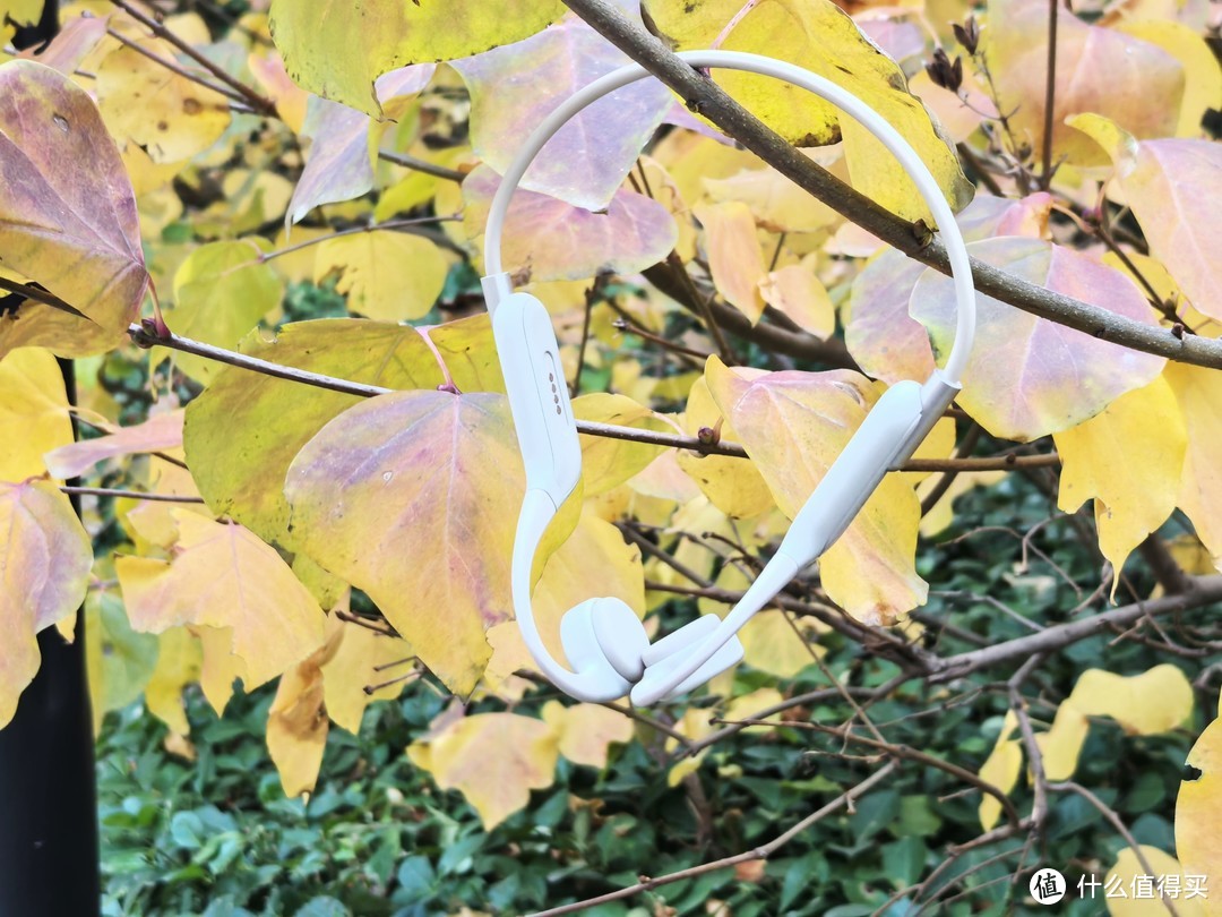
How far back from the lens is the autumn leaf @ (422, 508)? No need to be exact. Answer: around 43 cm
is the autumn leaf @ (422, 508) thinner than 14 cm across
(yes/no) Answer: yes
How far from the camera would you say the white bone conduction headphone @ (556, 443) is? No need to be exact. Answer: around 40 cm
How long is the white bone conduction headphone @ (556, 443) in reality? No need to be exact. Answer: around 15 cm
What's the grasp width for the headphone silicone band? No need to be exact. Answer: around 9 cm
